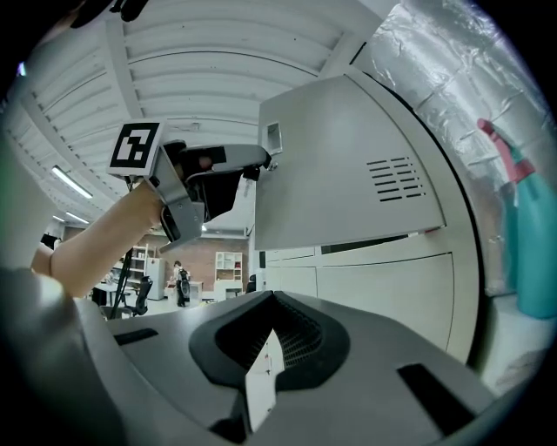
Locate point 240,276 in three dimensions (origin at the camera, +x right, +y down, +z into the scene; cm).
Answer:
(-135.7, 189.9, 473.4)

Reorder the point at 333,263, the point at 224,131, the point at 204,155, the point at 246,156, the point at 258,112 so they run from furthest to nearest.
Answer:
1. the point at 224,131
2. the point at 258,112
3. the point at 333,263
4. the point at 246,156
5. the point at 204,155

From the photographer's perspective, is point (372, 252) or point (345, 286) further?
point (345, 286)

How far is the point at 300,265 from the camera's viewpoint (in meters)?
0.422

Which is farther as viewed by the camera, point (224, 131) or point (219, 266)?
point (219, 266)

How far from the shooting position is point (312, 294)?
34.2 cm

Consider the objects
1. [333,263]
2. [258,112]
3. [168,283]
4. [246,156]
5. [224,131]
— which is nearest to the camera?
[246,156]

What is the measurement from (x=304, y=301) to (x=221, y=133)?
1.932m

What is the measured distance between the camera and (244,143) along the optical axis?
1589mm

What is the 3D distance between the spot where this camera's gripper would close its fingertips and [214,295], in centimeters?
526.1

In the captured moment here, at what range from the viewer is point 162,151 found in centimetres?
9.6

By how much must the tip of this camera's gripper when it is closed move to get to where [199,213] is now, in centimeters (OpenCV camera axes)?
(-8.7, -6.9, 4.2)

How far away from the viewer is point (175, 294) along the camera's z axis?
3.483m

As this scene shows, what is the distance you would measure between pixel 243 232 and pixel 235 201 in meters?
2.083

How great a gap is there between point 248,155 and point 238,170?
2.5 centimetres

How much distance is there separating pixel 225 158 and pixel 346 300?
1.042ft

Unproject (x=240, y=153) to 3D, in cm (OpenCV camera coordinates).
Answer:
(-4.5, -9.1, 14.9)

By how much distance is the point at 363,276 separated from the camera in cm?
19.9

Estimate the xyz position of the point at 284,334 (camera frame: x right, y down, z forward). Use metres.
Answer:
(0.006, 0.082, 0.083)

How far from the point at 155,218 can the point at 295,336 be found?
193mm

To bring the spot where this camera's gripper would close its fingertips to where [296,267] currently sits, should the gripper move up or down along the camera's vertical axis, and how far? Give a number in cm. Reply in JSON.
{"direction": "down", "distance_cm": 9.3}

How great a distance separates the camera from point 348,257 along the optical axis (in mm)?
239

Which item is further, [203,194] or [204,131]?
[204,131]

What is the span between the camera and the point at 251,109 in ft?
3.776

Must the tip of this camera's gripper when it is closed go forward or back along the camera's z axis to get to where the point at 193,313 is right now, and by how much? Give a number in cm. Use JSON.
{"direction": "back", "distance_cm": 4.8}

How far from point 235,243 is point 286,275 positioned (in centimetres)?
482.1

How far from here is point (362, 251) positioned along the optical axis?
0.686 ft
